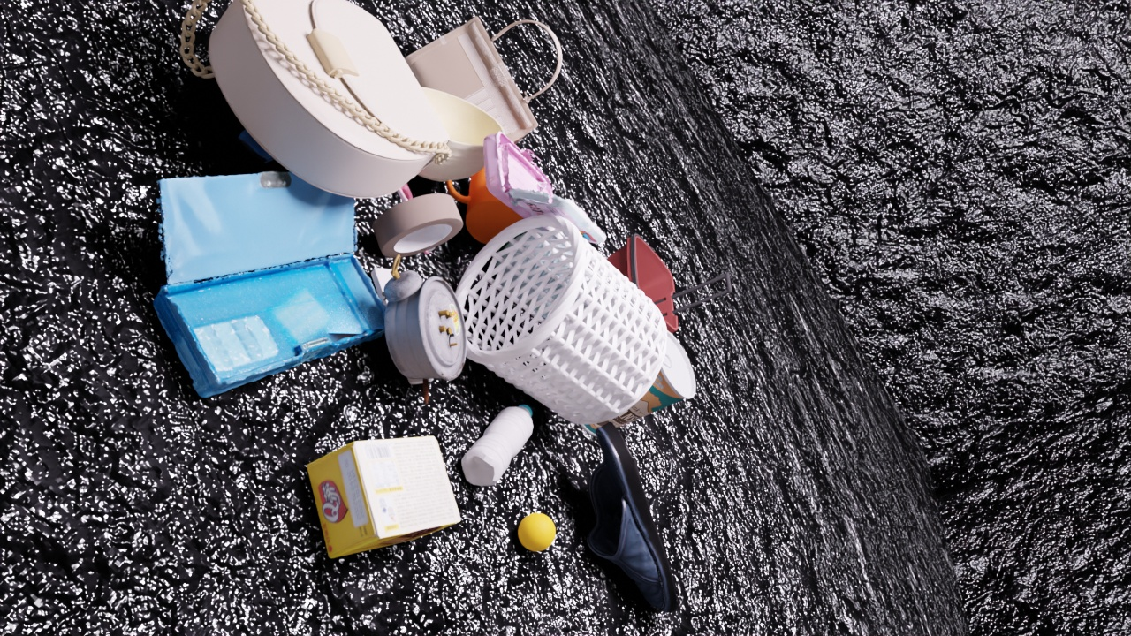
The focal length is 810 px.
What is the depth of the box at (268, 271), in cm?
71.1
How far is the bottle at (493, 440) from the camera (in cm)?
88.8
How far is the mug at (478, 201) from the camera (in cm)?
107.4
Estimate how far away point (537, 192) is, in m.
0.939
